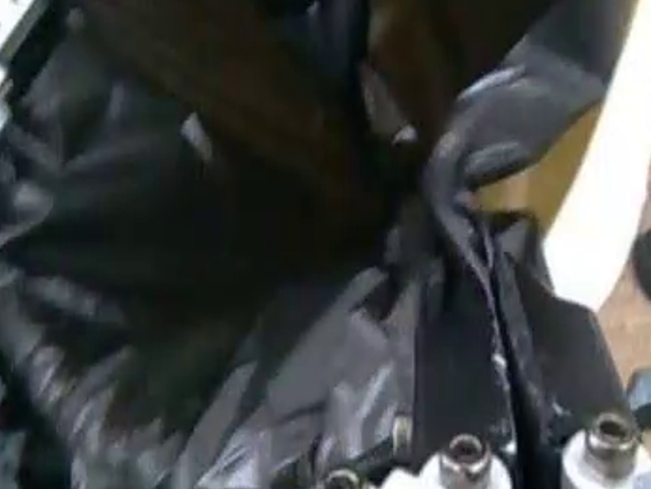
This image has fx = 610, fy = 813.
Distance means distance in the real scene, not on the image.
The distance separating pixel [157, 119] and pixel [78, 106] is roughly 3.3 centimeters.
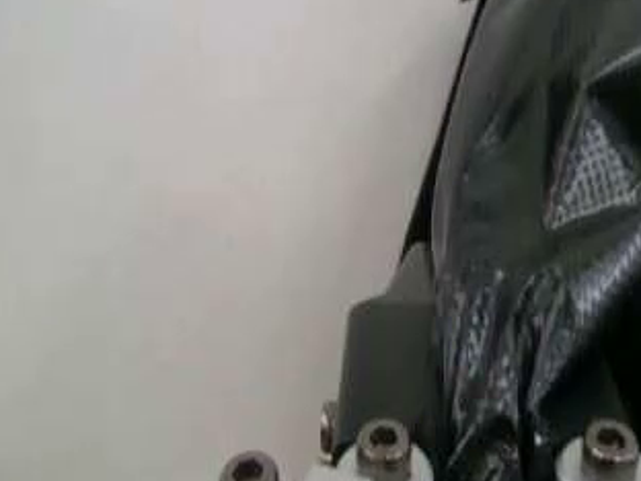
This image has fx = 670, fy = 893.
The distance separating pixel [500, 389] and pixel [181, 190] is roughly 35.7 centimeters.
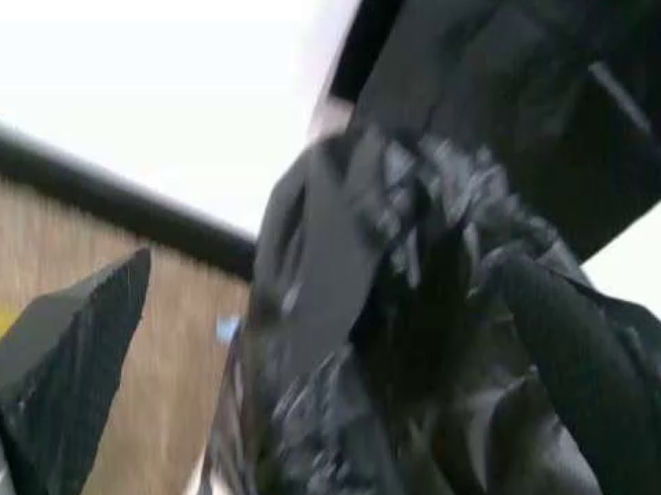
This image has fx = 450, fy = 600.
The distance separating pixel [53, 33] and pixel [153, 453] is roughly 27.6 centimeters.
